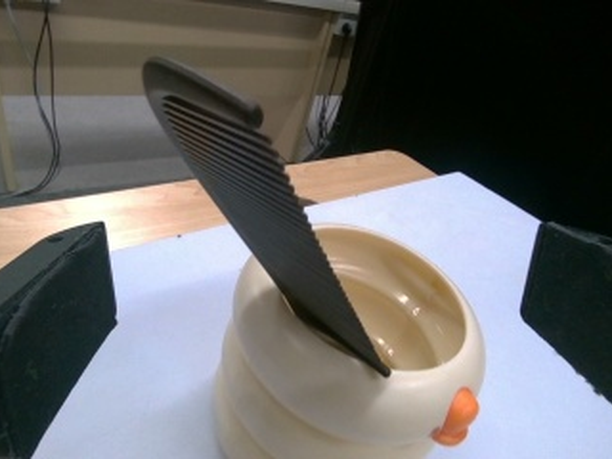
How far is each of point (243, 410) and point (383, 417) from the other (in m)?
0.06

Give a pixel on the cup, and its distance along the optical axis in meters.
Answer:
(347,381), 0.134 meters

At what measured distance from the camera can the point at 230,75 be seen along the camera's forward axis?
154.5 cm

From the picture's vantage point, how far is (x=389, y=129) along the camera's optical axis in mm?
1478

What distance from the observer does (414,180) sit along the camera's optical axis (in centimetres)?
54.2

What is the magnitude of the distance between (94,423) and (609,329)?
0.20 m

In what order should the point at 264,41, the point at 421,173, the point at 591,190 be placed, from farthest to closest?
the point at 264,41, the point at 591,190, the point at 421,173

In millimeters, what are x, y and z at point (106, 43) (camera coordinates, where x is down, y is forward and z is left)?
(-575, 1219, 616)

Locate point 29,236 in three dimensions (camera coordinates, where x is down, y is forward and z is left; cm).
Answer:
(0.5, 29.2, 20.7)

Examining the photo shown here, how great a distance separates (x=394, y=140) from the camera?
4.863 feet

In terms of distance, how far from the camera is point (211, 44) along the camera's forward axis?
142.7cm

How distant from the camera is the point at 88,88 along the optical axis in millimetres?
1260

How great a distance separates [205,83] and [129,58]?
1.45 meters

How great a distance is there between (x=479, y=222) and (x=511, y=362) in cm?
18.9

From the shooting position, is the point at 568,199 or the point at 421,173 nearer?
the point at 421,173

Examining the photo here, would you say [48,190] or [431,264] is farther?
[48,190]

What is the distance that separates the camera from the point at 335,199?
1.488 feet

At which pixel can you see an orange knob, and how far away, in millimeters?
(458, 419), 141 millimeters

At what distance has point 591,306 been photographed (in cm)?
8.1

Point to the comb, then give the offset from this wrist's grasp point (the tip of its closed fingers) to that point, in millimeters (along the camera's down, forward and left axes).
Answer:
(251,196), offset (-13, -26, 13)
